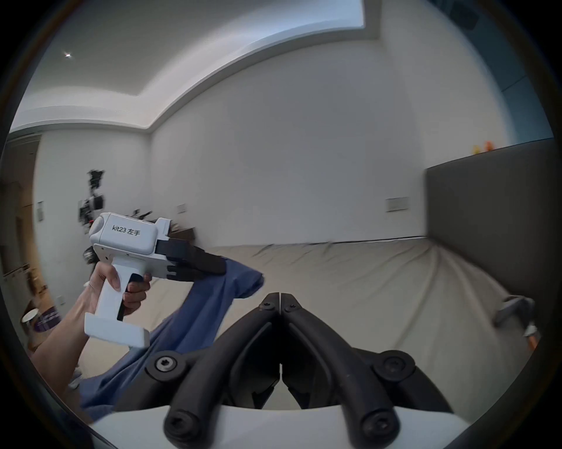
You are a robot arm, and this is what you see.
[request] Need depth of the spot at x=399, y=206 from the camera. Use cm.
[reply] 103 cm
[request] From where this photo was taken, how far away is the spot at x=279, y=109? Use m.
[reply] 1.20 m
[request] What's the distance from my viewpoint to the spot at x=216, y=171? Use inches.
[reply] 60 in
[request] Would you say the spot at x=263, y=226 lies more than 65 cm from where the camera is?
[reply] yes
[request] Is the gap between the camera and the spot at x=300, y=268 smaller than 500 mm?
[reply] no
